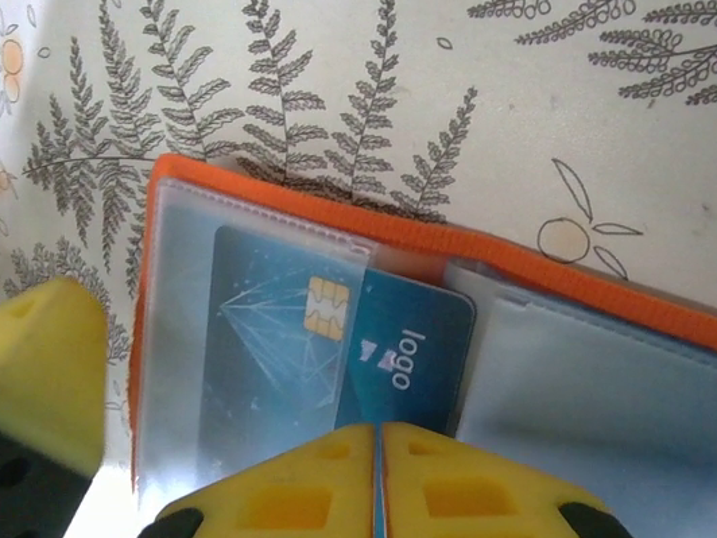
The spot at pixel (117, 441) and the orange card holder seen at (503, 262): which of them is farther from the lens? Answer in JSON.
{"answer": "spot at pixel (117, 441)"}
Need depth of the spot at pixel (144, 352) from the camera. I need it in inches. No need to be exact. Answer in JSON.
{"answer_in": 5}
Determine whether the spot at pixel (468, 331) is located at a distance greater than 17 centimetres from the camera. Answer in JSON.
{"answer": false}
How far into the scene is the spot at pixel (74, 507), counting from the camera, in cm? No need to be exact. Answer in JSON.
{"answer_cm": 11}
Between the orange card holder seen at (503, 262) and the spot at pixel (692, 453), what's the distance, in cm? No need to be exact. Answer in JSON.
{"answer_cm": 4}
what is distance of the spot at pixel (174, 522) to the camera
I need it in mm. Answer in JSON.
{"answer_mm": 62}
